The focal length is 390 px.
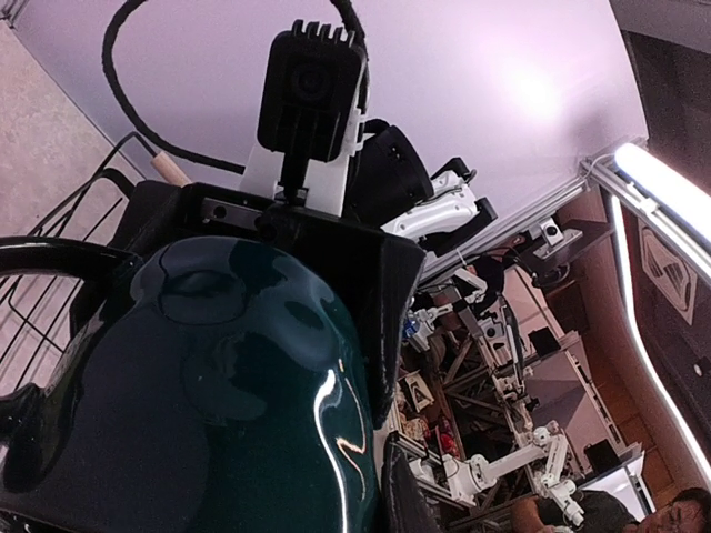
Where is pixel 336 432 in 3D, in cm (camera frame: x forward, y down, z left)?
(7.0, 3.1, 0.4)

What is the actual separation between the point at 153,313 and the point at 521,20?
0.755m

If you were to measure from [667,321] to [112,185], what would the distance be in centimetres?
461.4

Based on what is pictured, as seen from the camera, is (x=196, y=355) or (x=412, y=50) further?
(x=412, y=50)

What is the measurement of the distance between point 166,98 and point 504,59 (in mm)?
616

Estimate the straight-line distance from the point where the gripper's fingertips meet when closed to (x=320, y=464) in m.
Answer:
0.037

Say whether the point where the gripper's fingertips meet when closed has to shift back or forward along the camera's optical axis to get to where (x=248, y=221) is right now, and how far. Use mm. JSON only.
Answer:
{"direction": "forward", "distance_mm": 70}

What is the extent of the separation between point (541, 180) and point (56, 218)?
2.864 feet

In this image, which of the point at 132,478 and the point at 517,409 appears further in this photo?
the point at 517,409

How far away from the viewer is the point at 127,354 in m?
0.066

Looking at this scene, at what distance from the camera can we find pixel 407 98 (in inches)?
25.59

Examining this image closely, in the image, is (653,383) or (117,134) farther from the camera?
(653,383)

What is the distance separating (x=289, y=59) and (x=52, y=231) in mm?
439

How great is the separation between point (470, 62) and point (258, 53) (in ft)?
1.215

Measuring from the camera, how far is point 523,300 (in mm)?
4216

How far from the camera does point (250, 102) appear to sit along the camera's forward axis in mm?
628

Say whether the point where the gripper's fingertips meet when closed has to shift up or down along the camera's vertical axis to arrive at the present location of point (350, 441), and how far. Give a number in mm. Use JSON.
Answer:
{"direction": "up", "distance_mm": 17}

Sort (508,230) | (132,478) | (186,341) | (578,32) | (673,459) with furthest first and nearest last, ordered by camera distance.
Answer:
(673,459), (508,230), (578,32), (186,341), (132,478)

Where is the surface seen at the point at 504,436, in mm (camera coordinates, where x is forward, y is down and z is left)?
(3221, 1564, -1368)

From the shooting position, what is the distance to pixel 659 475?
10.619 feet

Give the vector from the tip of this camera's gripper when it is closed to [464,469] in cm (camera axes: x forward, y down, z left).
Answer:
(96.5, 56.4, -32.9)

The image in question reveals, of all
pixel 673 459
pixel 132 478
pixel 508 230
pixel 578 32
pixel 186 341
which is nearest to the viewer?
pixel 132 478

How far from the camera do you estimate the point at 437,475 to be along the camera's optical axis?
1.007 m

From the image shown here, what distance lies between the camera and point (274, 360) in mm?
73

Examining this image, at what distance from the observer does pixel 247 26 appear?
0.548 meters

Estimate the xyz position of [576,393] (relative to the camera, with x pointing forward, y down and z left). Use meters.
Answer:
(3.307, 1.238, -2.153)

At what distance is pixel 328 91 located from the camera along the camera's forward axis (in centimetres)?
13.6
